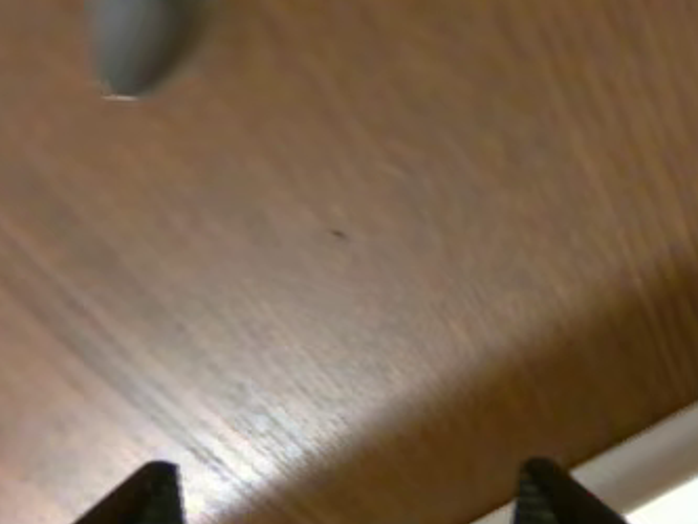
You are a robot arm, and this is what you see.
Prompt: What's the distance between the point at (344, 457) and the point at (571, 223) (inches)? Just the number.
Response: 4.7

Prompt: How much depth separates the point at (399, 9) from the point at (149, 298) (inches)? Just the number.
Response: 1.4

Prompt: Which of these two is further from the camera: the point at (344, 457), the point at (428, 183)?
Response: point at (344, 457)

Prompt: What distance separates the point at (696, 462) from the camera (inches)? Just the number.
Response: 8.8

Prompt: Give an estimate of the distance between the point at (428, 183) and the point at (696, 462). Use inches. Just the number.
Response: 5.1

